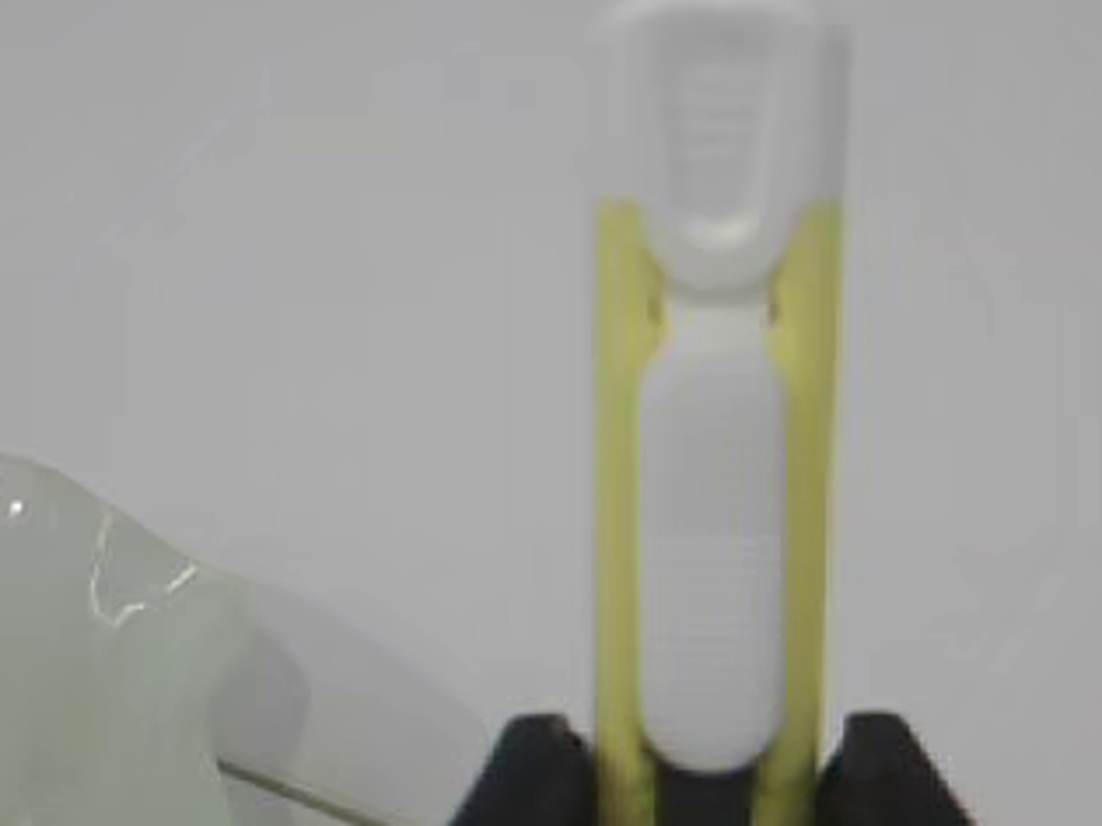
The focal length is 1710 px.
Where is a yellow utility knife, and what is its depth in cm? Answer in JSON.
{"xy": [722, 71], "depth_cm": 9.9}
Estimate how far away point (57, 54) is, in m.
0.663
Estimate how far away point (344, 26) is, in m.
0.681
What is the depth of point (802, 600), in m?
0.105
